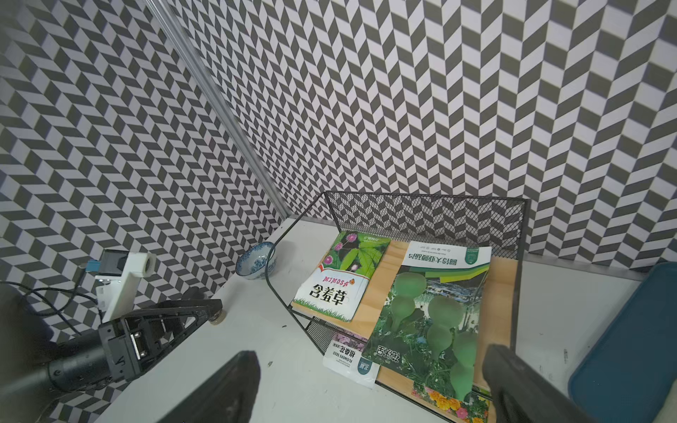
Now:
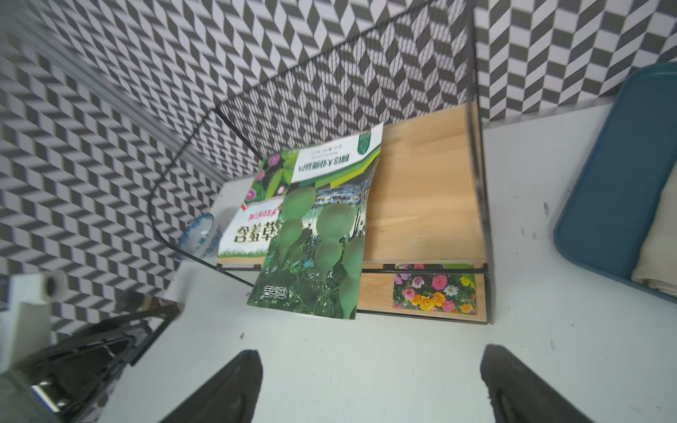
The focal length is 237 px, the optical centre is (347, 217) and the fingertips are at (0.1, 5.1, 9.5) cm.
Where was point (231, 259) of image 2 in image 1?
[302, 307]
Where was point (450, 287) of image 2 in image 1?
[468, 398]
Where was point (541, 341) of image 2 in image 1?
out of view
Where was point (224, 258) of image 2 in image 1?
[297, 305]
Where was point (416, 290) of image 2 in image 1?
[437, 387]
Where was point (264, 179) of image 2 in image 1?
[341, 251]
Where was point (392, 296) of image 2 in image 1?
[413, 383]
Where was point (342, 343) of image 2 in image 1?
[353, 404]
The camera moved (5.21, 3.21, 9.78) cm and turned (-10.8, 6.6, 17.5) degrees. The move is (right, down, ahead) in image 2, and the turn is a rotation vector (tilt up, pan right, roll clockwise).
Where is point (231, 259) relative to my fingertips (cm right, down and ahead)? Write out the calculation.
In image 1: (302, 307)
Lens distortion: small
Corrected for the turn = (302, 307) rotated by (10.8, -6.6, -17.5) degrees = (299, 274)
Shift in x = 299 − 231 = 68 px
Pixels from centre = 299 − 347 = -48 px
Depth = (focal length × move right − pixels from centre × move ahead) / shift = (237 × 5.21 − (-48) × 9.78) / 68 = (1234.77 − (-469.44)) / 68 = 1704.21 / 68 = 25.1 cm
Right of the camera ≈ -12.3 cm
Down from the camera ≈ 4.2 cm
Offset = (right, down, depth) − fingertips = (-12.3, 4.2, 25.1) − (0.1, 5.1, 9.5) = (-12.4, -0.9, 15.6) cm
Is that point where the fingertips would close? no
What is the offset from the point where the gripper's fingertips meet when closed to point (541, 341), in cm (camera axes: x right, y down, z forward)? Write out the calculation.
In image 1: out of view, so can't triangulate
Estimated depth ≈ 25.2 cm
Right of the camera ≈ 20.6 cm
Down from the camera ≈ 12.3 cm
Offset = (right, down, depth) − fingertips = (20.6, 12.3, 25.2) − (0.1, 5.1, 9.5) = (20.5, 7.2, 15.7) cm
Is that point where the fingertips would close? no
